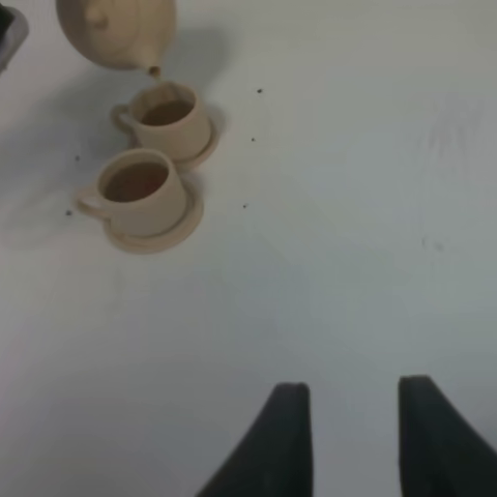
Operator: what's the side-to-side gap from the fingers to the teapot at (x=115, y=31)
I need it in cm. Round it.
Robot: left 13
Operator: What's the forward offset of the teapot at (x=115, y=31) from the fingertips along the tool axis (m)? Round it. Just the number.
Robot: 0.34
